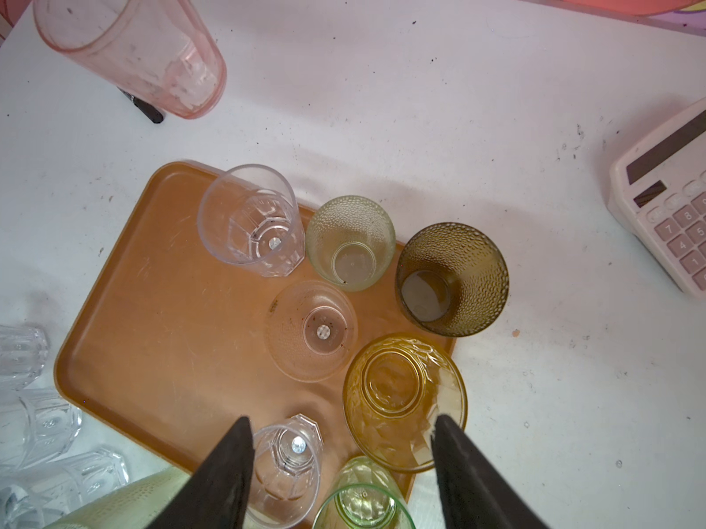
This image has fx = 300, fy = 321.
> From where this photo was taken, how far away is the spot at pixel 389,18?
38.8 centimetres
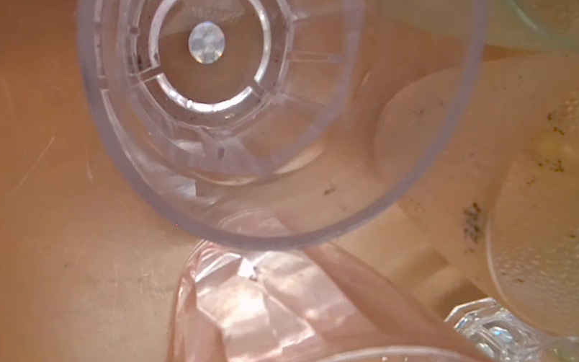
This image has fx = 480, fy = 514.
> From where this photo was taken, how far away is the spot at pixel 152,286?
19.8 centimetres
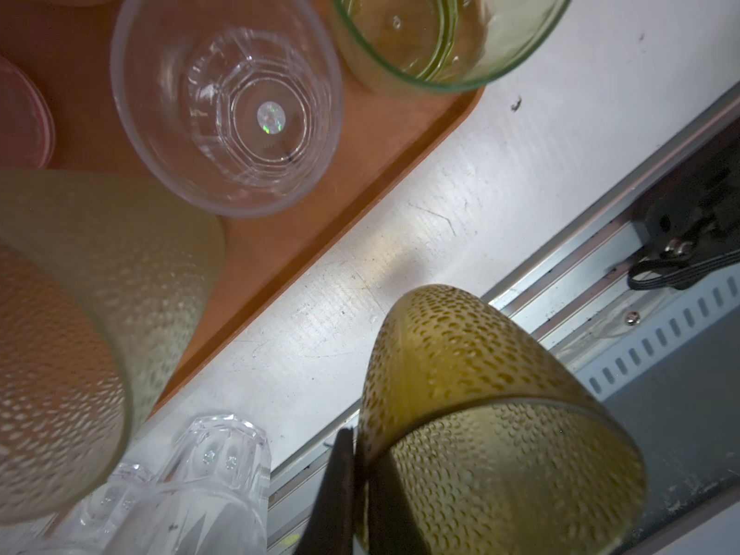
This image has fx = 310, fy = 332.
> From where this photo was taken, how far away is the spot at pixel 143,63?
8.8 centimetres
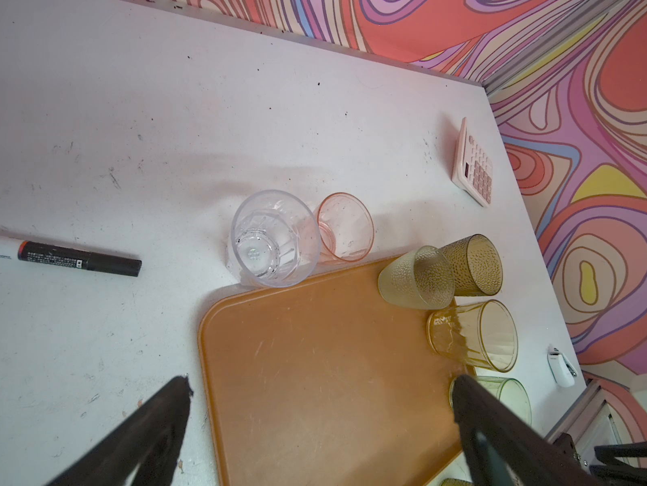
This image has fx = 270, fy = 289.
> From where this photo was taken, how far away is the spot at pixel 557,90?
63.0 centimetres
